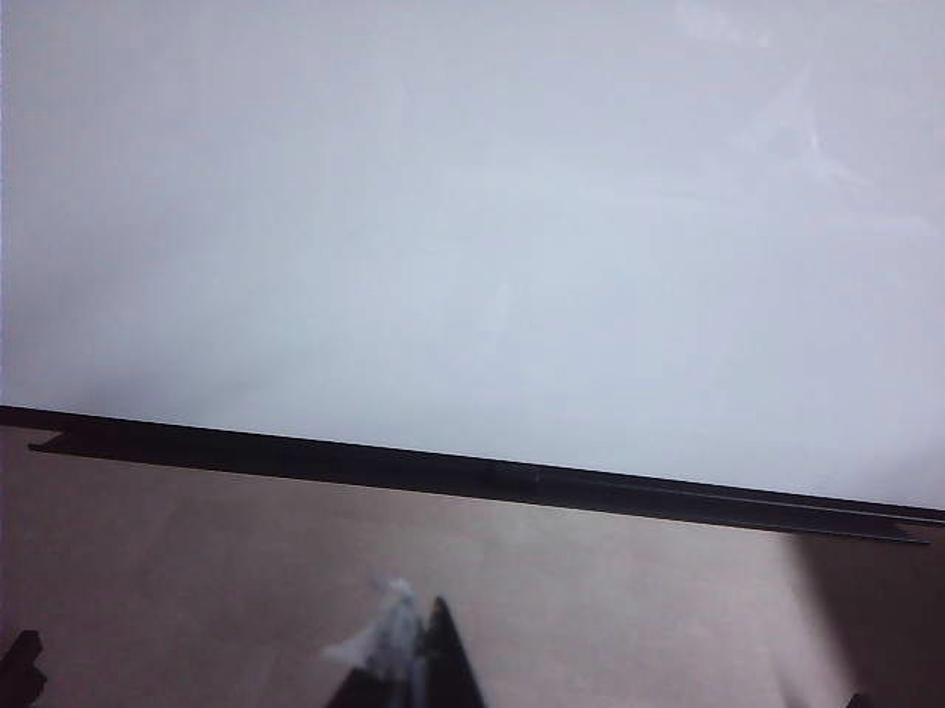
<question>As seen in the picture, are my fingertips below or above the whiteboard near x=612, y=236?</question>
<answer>Below.</answer>
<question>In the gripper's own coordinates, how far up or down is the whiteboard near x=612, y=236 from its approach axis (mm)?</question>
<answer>Down 51 millimetres.</answer>
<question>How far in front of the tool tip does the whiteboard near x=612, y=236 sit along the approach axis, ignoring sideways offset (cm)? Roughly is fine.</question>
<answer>~32 centimetres.</answer>
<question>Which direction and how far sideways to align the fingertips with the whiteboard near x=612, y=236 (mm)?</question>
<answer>Right 81 millimetres.</answer>
